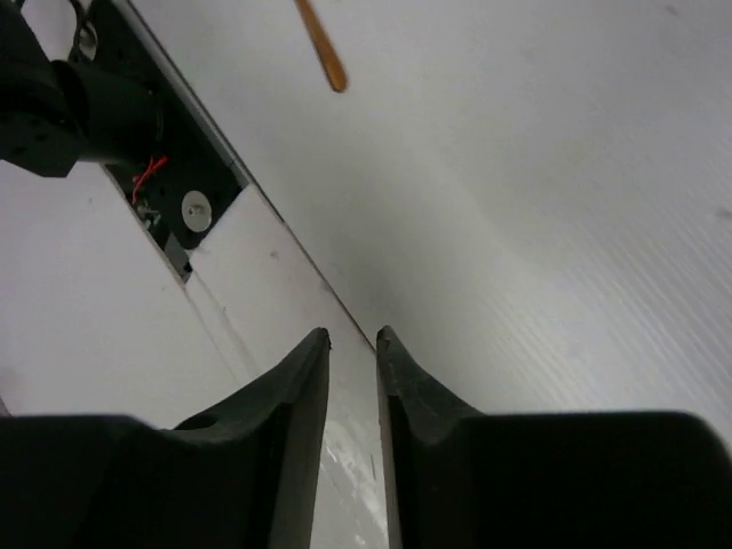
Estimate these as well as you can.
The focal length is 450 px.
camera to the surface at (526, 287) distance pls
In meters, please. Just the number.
0.23
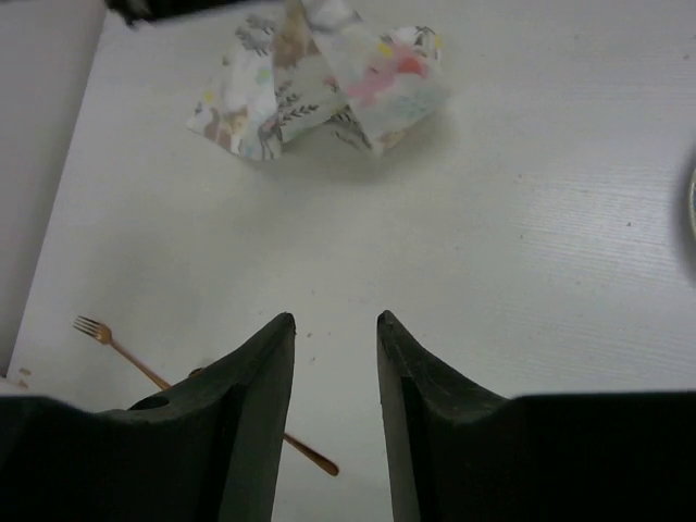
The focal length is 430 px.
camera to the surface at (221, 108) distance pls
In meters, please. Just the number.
0.57
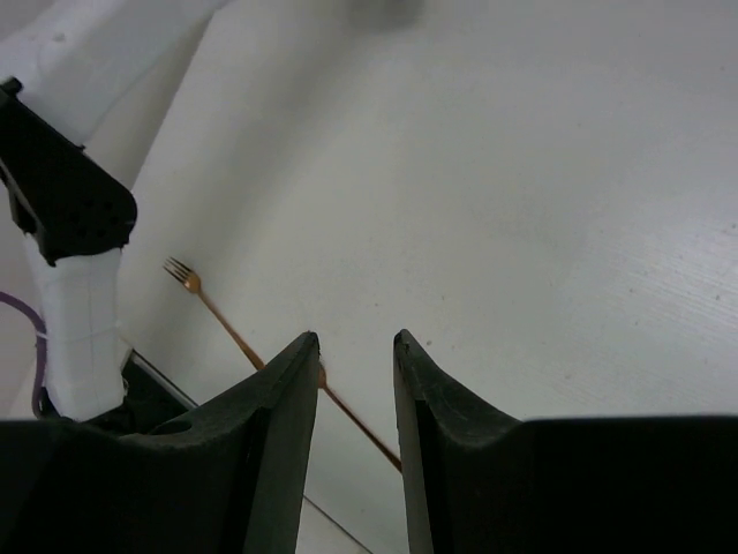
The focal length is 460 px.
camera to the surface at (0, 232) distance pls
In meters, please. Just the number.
0.62
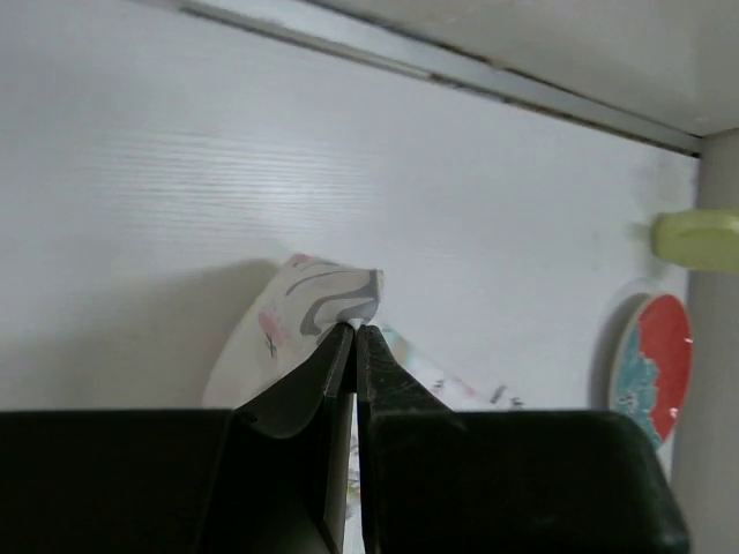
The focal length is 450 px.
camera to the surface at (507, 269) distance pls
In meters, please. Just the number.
0.42
